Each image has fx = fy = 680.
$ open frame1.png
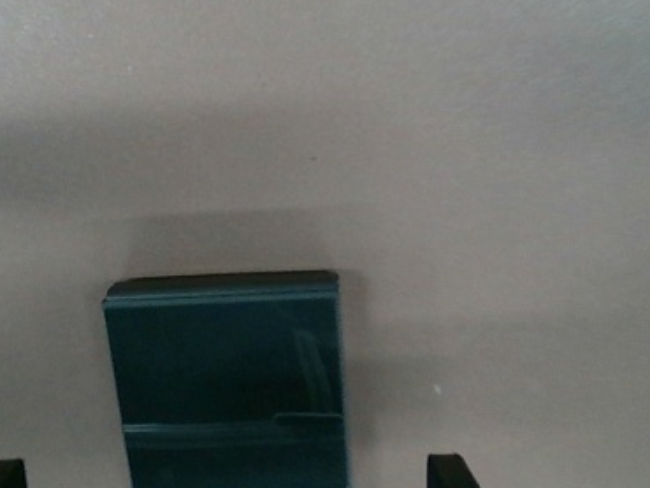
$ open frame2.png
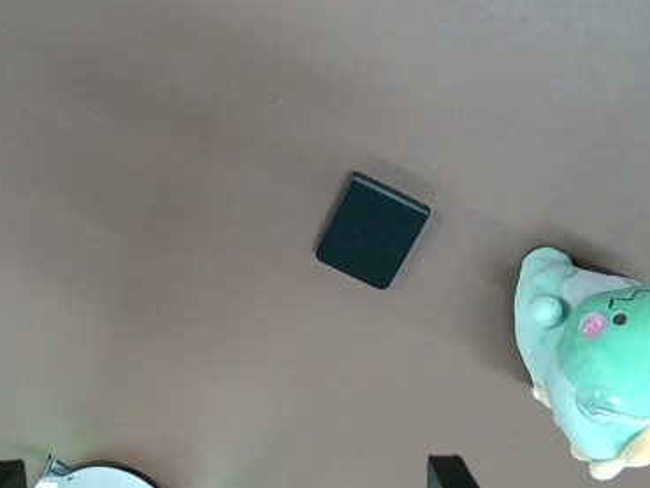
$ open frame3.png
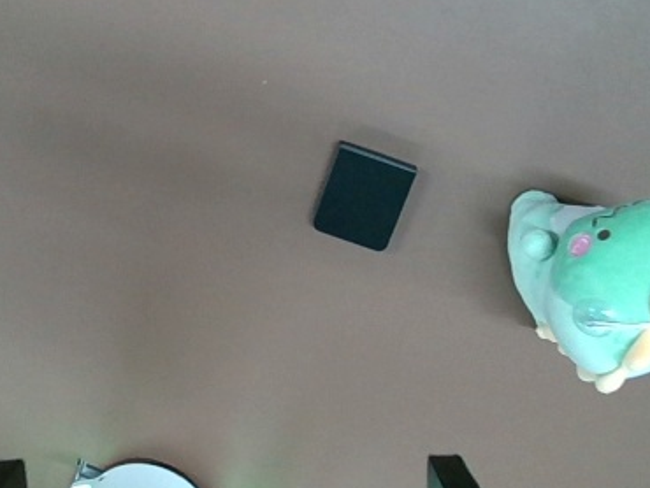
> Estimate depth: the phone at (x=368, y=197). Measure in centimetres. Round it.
61 cm
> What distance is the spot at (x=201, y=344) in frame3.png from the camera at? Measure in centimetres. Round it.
68 cm
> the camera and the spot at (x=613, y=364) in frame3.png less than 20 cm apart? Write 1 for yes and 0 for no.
0
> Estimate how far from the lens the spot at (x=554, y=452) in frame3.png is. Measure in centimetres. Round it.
69 cm
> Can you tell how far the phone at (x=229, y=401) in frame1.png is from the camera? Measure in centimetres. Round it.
20 cm
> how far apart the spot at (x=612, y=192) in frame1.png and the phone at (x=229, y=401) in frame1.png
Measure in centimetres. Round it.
13 cm
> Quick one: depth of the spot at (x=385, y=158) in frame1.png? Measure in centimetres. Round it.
20 cm
